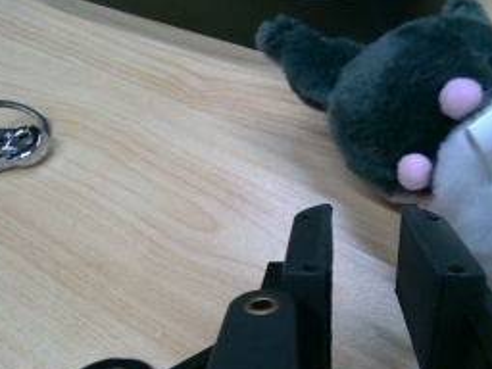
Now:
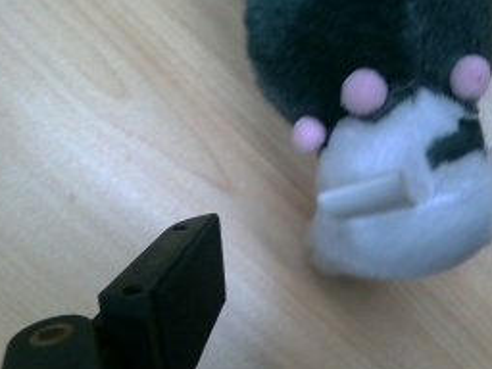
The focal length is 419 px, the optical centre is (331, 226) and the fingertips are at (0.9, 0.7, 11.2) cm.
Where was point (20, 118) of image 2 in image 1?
[114, 266]
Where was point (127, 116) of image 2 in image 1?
[218, 243]
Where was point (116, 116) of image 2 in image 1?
[207, 246]
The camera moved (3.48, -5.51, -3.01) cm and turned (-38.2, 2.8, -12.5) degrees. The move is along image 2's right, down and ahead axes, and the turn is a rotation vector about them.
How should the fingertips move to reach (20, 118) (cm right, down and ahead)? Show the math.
Same point in image 1: (114, 266)
Lens distortion: small
Without the rotation = (114, 266) rotated by (38.2, -2.8, 12.5) degrees = (63, -117)
Shift in y = -117 - 118 = -235 px
Pixels from centre = -117 - 226 = -343 px
Depth = (focal length * move down - pixels from centre * move ahead) / shift = (419 * (-5.51) - (-343) * (-3.01)) / (-235) = (-2308.69 - 1032.43) / (-235) = -3341.12 / (-235) = 14.2 cm
Right of the camera: about -10.7 cm
Down from the camera: about -3.7 cm
From the fingertips = (right, down, depth) - fingertips = (-10.7, -3.7, 14.2) - (0.9, 0.7, 11.2) = (-11.6, -4.4, 3.0) cm
Between the fingers? no
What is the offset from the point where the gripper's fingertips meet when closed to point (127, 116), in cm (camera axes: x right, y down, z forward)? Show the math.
Same point in image 1: (218, 243)
Lens distortion: small
Without the rotation = (218, 243) rotated by (38.2, -2.8, 12.5) degrees = (198, -117)
Shift in y = -117 - 116 = -233 px
Pixels from centre = -117 - 226 = -343 px
Depth = (focal length * move down - pixels from centre * move ahead) / shift = (419 * (-5.51) - (-343) * (-3.01)) / (-233) = (-2308.69 - 1032.43) / (-233) = -3341.12 / (-233) = 14.3 cm
Right of the camera = (x - centre x) * depth / focal length = (127 - 331) * 14.3 / 419 = -7.0 cm
Down from the camera = (y - centre y) * depth / focal length = (116 - 226) * 14.3 / 419 = -3.8 cm
From the fingertips = (right, down, depth) - fingertips = (-7.0, -3.8, 14.3) - (0.9, 0.7, 11.2) = (-7.9, -4.5, 3.1) cm
Between the fingers? no
